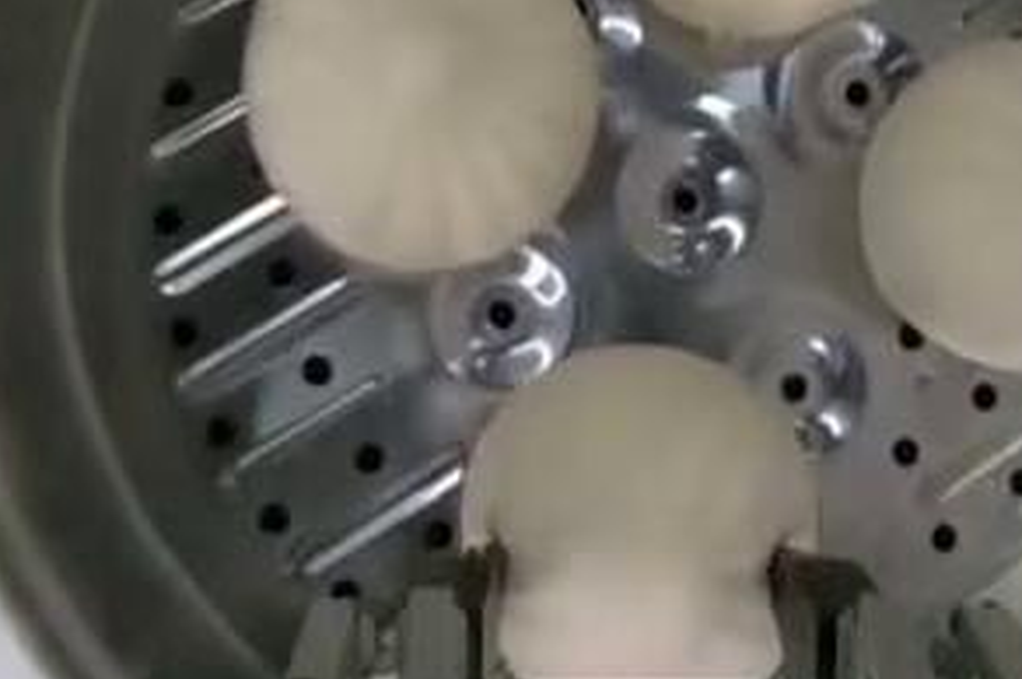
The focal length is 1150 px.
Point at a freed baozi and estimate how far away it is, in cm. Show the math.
Pixel: (418, 54)
Edges: (263, 168), (576, 11)
Size in the image = sqrt((576 - 263)^2 + (168 - 11)^2) = 350 px
Real size ≈ 7.0 cm
Depth = focal length * real size / size in the image = 1150 * 7.0 / 350 = 23.0 cm
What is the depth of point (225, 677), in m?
0.23
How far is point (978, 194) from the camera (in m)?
0.24
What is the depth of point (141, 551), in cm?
22.9
